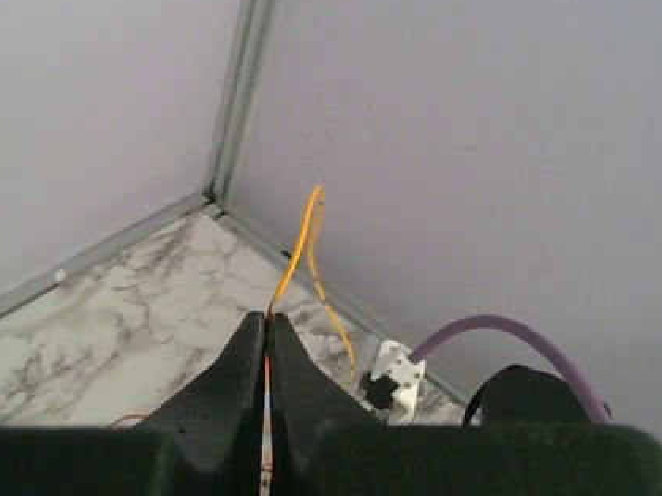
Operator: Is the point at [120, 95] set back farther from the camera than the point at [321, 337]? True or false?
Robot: False.
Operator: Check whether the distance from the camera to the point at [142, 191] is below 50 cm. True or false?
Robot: False.
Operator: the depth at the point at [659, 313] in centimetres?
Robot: About 67.3 cm.
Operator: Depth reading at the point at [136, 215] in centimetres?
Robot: About 83.8 cm.
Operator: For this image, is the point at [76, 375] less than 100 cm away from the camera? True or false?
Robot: True.
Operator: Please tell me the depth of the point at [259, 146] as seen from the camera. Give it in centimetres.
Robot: About 88.0 cm.
